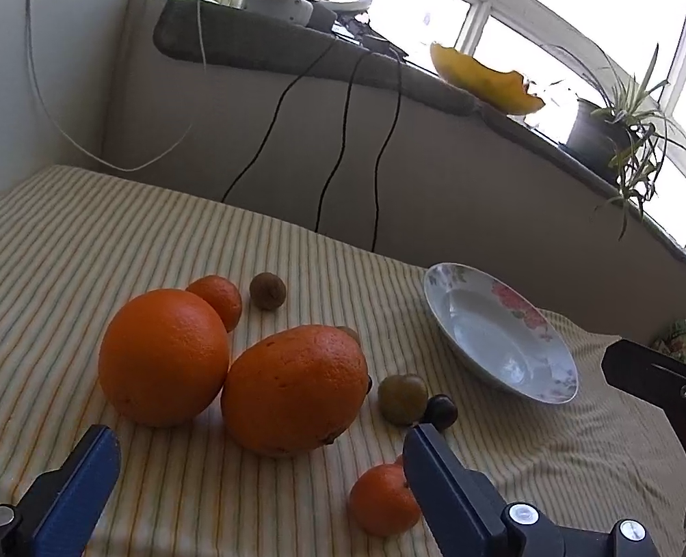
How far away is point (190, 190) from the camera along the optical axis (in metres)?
0.53

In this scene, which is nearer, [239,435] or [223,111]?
[239,435]

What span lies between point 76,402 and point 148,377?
5.6cm

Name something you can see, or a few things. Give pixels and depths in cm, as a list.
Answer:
- round orange (163, 366): 16.2 cm
- small tangerine (384, 497): 17.5 cm

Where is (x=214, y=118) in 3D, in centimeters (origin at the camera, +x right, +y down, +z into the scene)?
(-15.5, -20.7, 49.0)

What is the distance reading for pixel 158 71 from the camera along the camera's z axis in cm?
45.3

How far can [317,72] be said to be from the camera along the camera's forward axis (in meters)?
0.48

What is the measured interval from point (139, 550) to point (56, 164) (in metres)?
0.41

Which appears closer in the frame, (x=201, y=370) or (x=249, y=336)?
(x=201, y=370)

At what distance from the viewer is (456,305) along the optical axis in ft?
1.29

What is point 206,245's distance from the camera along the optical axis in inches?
13.13

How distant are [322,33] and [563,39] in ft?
3.80

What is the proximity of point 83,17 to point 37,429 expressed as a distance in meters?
0.40

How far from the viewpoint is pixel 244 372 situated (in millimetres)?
179

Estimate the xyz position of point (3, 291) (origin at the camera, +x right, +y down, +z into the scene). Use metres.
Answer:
(-0.214, 0.004, 0.203)

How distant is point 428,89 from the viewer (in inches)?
19.96

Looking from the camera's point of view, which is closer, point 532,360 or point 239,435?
point 239,435

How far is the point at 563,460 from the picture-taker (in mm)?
294
